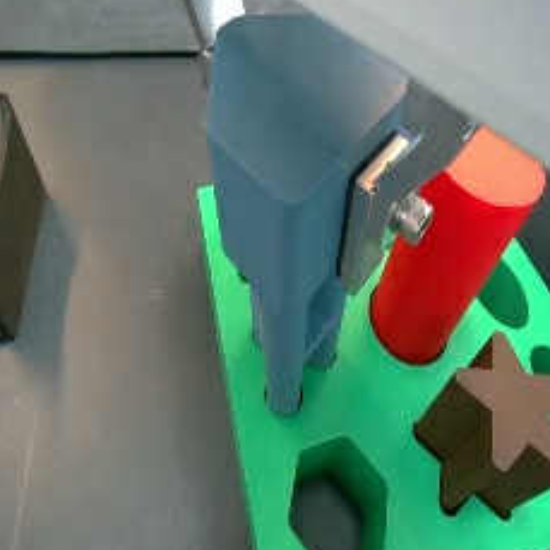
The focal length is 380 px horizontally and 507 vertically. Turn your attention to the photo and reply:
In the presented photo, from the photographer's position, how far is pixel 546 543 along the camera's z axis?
0.187 m

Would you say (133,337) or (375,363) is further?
(133,337)

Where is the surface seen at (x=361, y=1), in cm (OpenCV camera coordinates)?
(1.7, -3.9, 7.1)

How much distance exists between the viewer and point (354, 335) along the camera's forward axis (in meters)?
0.236

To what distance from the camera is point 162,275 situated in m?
0.306

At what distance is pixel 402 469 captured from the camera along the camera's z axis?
7.86 inches

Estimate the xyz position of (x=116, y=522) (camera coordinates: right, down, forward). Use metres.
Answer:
(-0.095, 0.111, 0.222)

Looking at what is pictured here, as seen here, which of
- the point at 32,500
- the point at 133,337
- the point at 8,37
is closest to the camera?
the point at 32,500

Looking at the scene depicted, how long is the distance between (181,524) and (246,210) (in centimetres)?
16.8

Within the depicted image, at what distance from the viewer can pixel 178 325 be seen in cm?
28.6

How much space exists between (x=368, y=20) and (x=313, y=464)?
19.3cm

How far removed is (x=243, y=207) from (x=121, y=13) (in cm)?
41.3

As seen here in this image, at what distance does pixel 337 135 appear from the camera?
0.378ft

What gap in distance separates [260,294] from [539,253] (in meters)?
0.282

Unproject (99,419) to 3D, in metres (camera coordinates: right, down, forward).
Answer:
(-0.117, 0.072, 0.249)

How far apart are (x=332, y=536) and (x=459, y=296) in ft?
0.429

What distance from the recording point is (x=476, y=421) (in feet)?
0.564

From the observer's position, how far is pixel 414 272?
0.638ft

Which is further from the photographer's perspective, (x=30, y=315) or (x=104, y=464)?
(x=30, y=315)

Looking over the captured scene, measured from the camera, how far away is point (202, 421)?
25.4 centimetres

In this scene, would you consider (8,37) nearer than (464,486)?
No

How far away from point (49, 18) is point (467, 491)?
524mm

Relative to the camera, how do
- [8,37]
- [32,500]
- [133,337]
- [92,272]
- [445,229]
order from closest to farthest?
1. [445,229]
2. [32,500]
3. [133,337]
4. [92,272]
5. [8,37]
